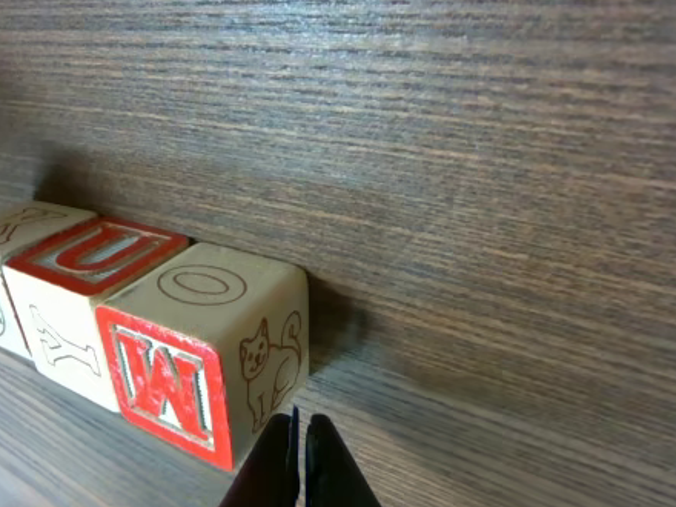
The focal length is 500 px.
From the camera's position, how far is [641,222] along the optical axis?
73 millimetres

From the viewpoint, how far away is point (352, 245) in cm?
9.6

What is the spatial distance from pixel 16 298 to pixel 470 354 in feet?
0.312

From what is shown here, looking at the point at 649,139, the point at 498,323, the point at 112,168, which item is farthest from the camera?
the point at 112,168

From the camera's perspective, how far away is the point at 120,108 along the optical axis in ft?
0.353

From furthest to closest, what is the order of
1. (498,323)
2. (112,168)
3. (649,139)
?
(112,168) → (498,323) → (649,139)

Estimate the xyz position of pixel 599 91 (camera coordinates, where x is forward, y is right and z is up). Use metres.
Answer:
(0.068, 0.034, 0.021)

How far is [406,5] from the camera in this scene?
7.4cm

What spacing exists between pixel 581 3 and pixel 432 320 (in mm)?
55

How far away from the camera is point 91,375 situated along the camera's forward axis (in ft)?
0.330

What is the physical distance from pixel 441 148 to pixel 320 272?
36mm

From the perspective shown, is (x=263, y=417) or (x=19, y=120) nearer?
(x=263, y=417)

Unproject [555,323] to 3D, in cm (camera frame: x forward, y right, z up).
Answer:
(8.4, 3.5, -1.1)

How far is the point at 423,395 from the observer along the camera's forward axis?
10.3 cm

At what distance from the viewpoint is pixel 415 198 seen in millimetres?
86

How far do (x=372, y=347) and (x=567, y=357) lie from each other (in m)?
0.036

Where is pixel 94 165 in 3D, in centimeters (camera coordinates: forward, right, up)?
(11.9, -6.0, 2.2)

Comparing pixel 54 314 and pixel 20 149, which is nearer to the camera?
pixel 54 314

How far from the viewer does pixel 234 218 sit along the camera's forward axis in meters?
0.106

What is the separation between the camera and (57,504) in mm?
241

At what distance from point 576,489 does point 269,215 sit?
79 mm

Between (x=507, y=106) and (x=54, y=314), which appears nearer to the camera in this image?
(x=507, y=106)

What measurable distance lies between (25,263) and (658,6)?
117 millimetres
